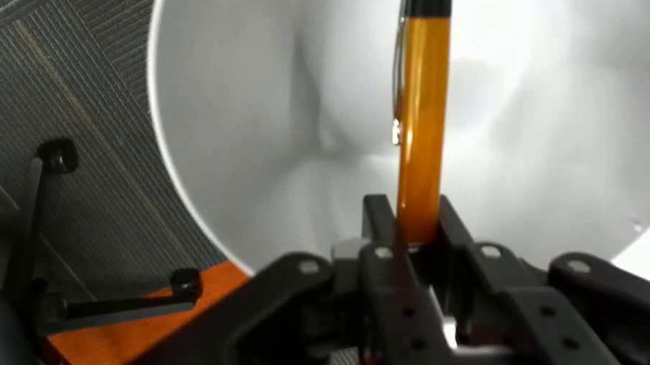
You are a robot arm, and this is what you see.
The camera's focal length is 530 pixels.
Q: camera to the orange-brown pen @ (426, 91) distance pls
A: Roughly 13.9 cm from the viewpoint.
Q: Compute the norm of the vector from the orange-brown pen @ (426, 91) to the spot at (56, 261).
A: Somewhere around 117.6 cm.
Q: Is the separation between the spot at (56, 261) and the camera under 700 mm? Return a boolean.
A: false
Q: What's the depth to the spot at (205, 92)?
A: About 16.4 cm from the camera.
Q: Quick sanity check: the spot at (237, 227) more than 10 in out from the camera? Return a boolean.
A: false
